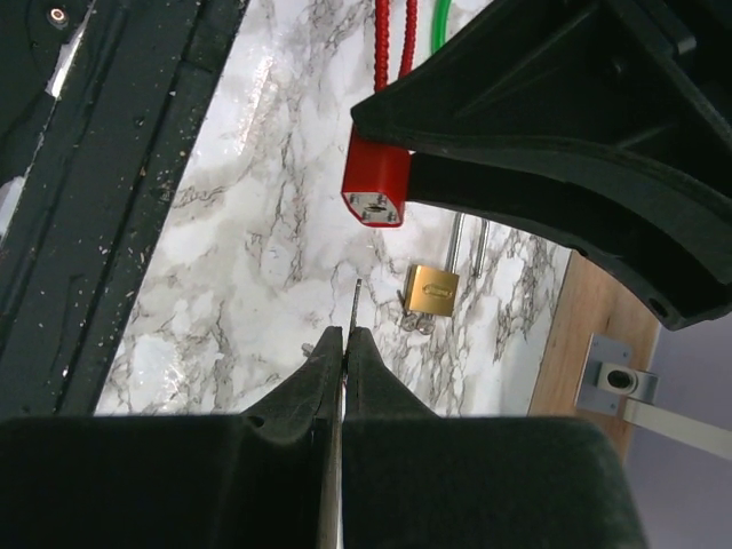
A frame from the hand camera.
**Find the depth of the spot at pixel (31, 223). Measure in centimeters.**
about 29.5 cm

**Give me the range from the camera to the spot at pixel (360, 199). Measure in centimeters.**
about 15.9 cm

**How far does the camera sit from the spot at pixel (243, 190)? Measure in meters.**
about 0.363 m

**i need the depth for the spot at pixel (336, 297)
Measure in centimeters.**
about 41.2 cm

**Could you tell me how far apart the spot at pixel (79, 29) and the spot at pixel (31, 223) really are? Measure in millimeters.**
about 134 mm

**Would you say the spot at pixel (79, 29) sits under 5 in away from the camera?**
no

